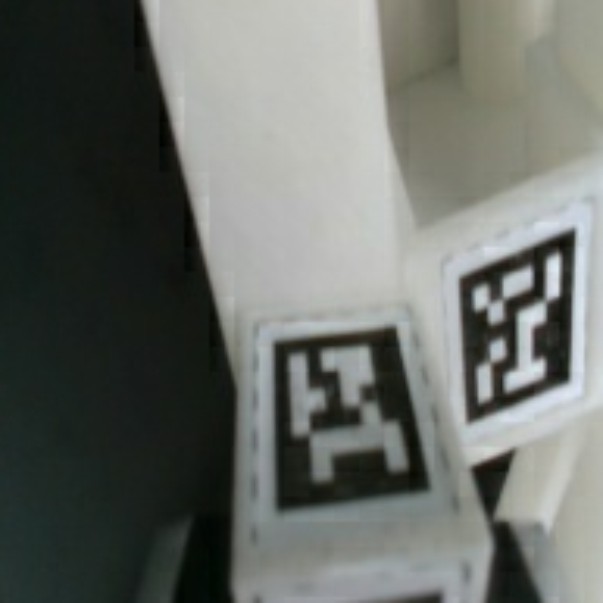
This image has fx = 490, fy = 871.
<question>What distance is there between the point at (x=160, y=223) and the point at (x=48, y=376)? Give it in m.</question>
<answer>0.059m.</answer>
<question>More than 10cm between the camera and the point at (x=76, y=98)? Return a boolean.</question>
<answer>True</answer>
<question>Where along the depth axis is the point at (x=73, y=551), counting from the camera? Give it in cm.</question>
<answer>21.5cm.</answer>
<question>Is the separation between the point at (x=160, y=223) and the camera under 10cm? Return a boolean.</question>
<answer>False</answer>
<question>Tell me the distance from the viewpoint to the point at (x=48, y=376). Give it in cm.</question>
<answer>19.7cm.</answer>
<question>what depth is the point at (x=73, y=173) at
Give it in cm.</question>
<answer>17.9cm.</answer>
